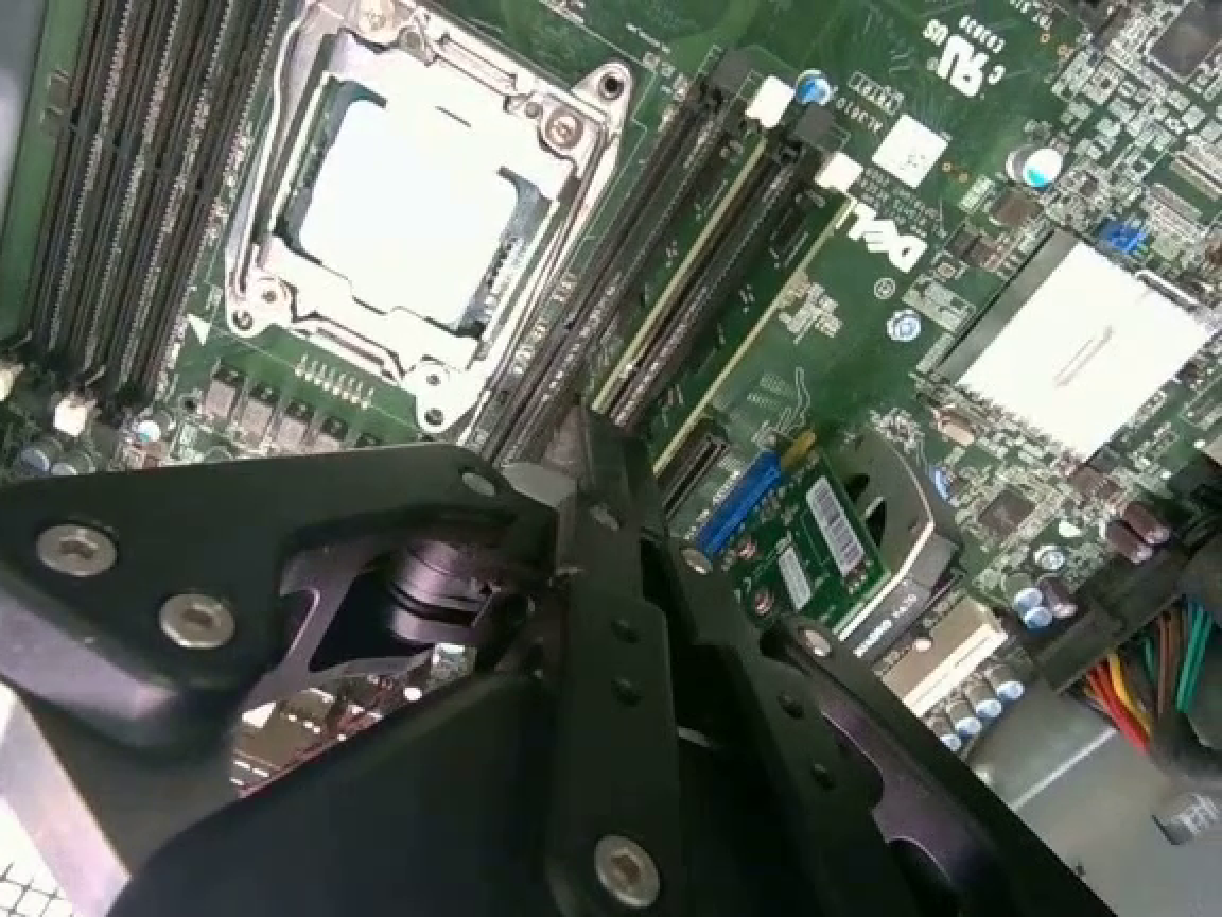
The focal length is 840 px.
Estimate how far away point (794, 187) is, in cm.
19.0
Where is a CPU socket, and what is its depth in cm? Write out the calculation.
Pixel: (427, 179)
Edges: (250, 169), (565, 259)
Span in the image = √((565 - 250)² + (259 - 169)²) = 328 px
True span ≈ 7.7 cm
Depth = focal length · true span / span in the image = 840 · 7.7 / 328 = 19.7 cm
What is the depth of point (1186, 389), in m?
0.215
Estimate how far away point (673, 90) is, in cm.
18.7
